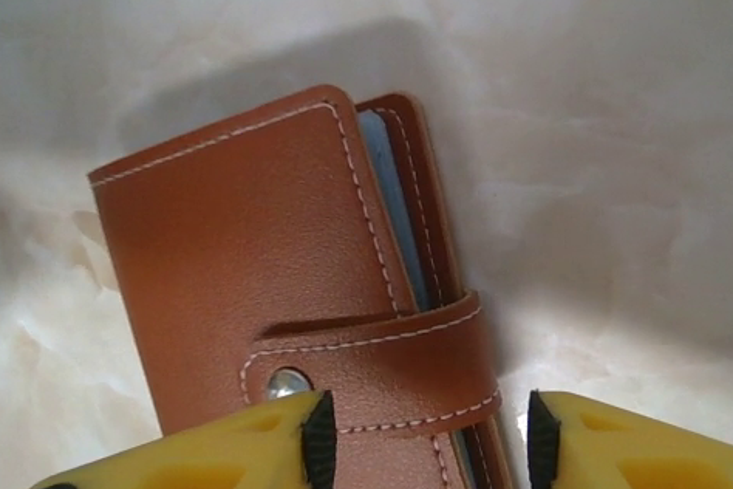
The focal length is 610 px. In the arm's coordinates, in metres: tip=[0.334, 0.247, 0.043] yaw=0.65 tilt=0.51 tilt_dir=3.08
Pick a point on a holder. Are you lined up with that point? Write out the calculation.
Holder: pixel (276, 279)
Spot straight below the gripper: (462, 384)
Error right in the picture ≈ -0.035 m
Error up in the picture ≈ 0.017 m
Picture right, in the arm's axes = (cos(yaw), sin(yaw)) = (cos(0.65), sin(0.65)) = (0.796, 0.605)
Picture up, in the arm's axes = (-sin(yaw), cos(yaw)) = (-0.605, 0.796)
Move = error right × picture right + error up × picture up = -0.035 × (0.796, 0.605) + 0.017 × (-0.605, 0.796) = (-0.038, -0.008) m
New position = tip + move = (0.334, 0.247) + (-0.038, -0.008) = (0.296, 0.239) m
Length of the move = √((-0.038)² + (-0.008)²) = 0.039 m
Lined up (within 0.02 m)? 0.039 ≥ 0.02, so no
